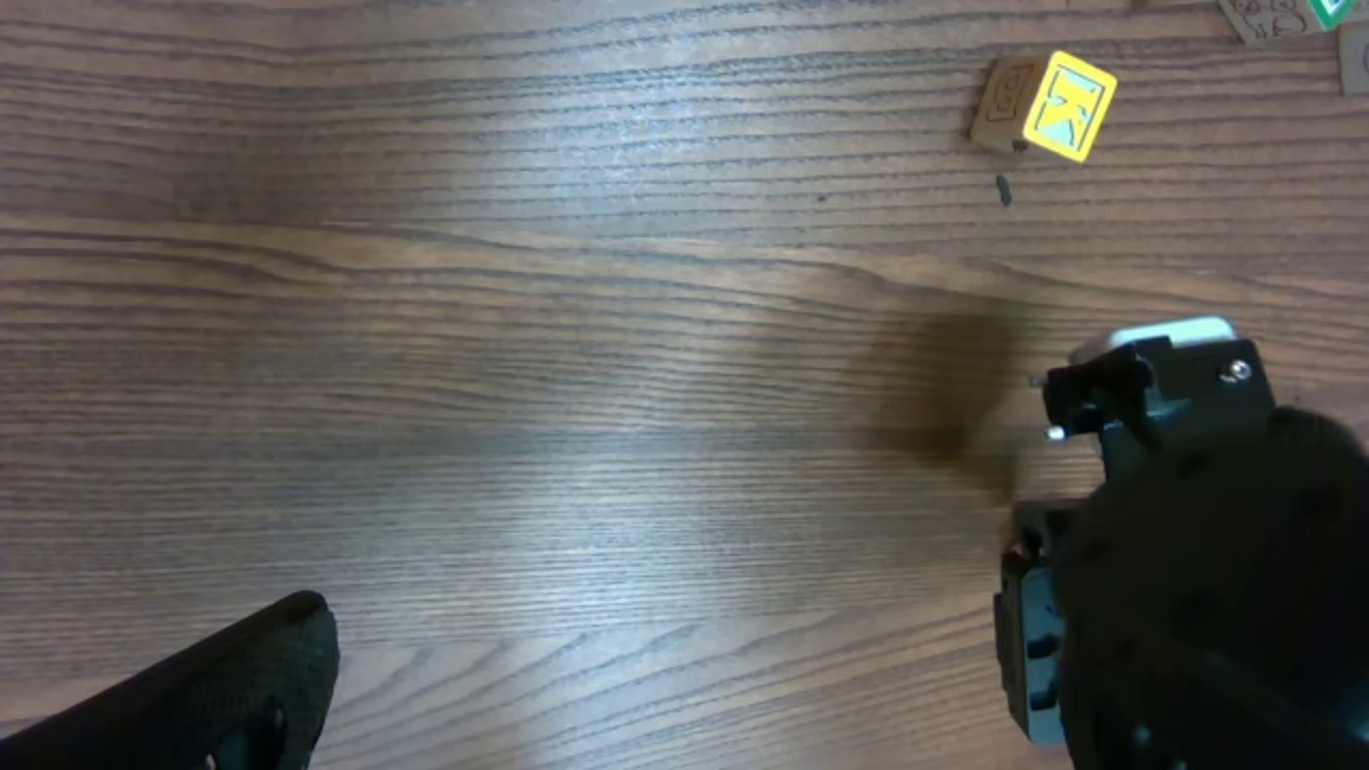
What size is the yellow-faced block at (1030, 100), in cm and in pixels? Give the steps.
True size: about 4.1 cm
Opposite edges: (989, 86), (1100, 125)
Apparent size = sqrt((1100 - 989)^2 + (125 - 86)^2) = 118 px
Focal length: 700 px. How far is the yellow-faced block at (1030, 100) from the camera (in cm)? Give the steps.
Depth = focal length * true size / apparent size = 700 * 4.1 / 118 = 24.3 cm
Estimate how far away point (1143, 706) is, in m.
0.072
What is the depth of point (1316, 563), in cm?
11.0
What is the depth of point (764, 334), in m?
0.269
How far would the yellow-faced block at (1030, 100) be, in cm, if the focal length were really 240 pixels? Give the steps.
Depth = focal length * true size / apparent size = 240 * 4.1 / 118 = 8.3 cm
